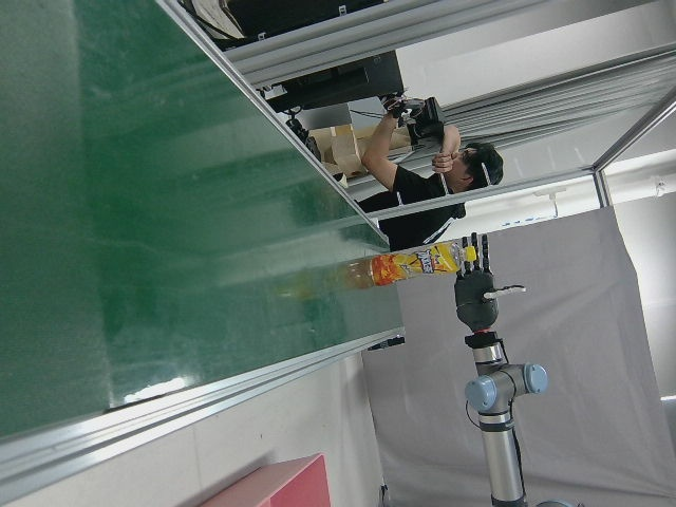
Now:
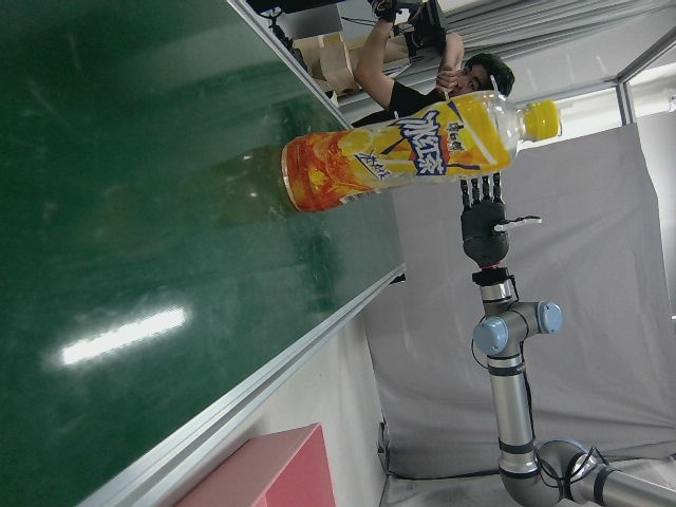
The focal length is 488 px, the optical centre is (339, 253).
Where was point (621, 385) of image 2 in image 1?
[613, 452]
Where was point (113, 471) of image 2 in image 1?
[210, 378]
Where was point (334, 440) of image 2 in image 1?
[335, 490]
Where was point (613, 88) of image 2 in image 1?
[590, 175]
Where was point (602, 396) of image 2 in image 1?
[596, 463]
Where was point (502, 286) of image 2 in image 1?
[492, 349]
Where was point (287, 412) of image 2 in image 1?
[293, 452]
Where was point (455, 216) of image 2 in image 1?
[450, 285]
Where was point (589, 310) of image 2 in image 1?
[579, 377]
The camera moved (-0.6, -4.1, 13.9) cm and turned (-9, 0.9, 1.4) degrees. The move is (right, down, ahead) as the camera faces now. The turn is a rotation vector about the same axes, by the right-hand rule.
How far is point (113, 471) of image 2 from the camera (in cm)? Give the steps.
Match in image 1: (210, 378)
Lens distortion: small
Without the rotation = (210, 378) rotated by (9, -0.9, -1.4) degrees = (208, 302)
Shift in y = 302 - 471 = -169 px
Pixels from centre = 302 - 253 = 49 px
Depth = (focal length · move down - pixels from centre · move ahead) / shift = (488 · (-4.1) - 49 · 13.9) / (-169) = (-2000.8 - 681.1) / (-169) = -2681.9 / (-169) = 15.9 cm
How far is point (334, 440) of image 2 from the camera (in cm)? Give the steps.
Match in image 1: (335, 490)
Lens distortion: small
Without the rotation = (335, 490) rotated by (9, -0.9, -1.4) degrees = (332, 401)
Shift in y = 401 - 440 = -39 px
Pixels from centre = 401 - 253 = 148 px
Depth = (focal length · move down - pixels from centre · move ahead) / shift = (488 · (-4.1) - 148 · 13.9) / (-39) = (-2000.8 - 2057.2) / (-39) = -4058 / (-39) = 104.1 cm
